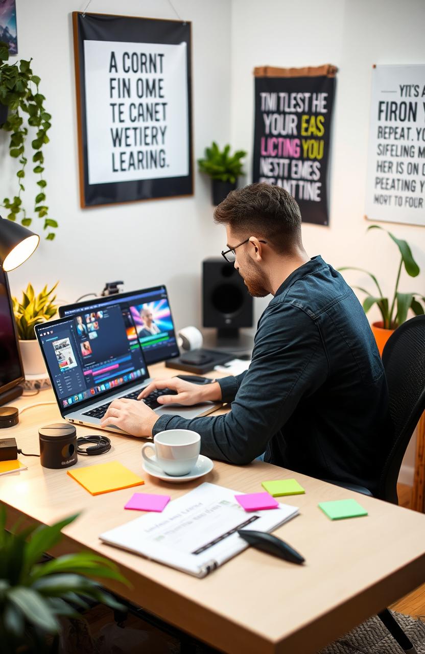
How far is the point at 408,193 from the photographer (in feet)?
9.88

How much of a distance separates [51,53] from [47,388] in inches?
49.9

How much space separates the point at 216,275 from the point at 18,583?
7.73 ft

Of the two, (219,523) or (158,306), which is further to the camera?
(158,306)

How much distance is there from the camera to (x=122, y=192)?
312 cm

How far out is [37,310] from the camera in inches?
100

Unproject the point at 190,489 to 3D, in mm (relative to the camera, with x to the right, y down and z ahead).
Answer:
(-52, 382, 1705)

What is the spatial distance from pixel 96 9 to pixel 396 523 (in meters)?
2.30

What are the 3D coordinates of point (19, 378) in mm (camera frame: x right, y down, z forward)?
(-637, 171, 2385)

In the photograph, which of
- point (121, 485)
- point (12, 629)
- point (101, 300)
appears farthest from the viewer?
point (101, 300)

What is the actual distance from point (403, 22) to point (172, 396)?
6.04 feet

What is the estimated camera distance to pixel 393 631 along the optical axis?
79.5 inches

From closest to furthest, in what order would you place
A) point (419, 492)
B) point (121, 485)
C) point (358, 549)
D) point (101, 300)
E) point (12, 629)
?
point (12, 629) < point (358, 549) < point (121, 485) < point (101, 300) < point (419, 492)

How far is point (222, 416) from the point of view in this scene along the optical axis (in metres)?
1.85

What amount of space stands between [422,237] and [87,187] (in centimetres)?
140

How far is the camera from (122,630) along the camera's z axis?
1897 millimetres

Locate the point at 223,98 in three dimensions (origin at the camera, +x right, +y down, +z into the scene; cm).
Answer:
(5, -112, 354)

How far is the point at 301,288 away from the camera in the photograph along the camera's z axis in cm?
188

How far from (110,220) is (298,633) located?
2.21m

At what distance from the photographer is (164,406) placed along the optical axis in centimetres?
224

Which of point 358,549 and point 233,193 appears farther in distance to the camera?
point 233,193

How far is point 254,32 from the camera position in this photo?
11.2 ft

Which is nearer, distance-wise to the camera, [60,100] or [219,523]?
[219,523]
